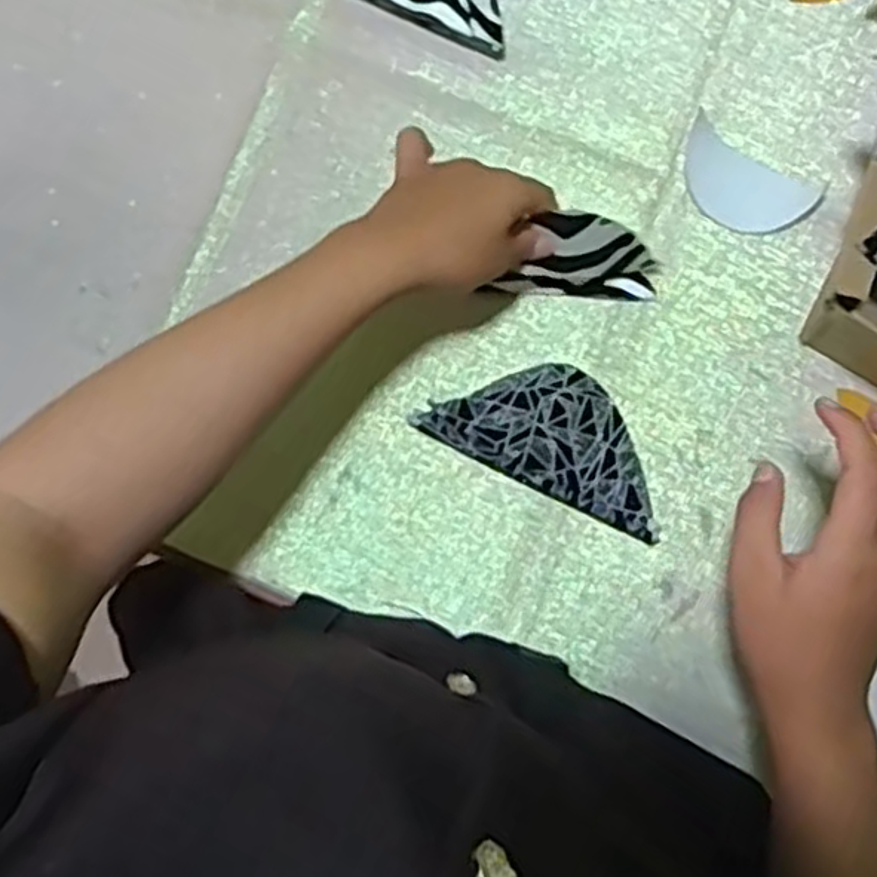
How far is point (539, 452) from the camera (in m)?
0.568
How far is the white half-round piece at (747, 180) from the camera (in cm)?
61.5
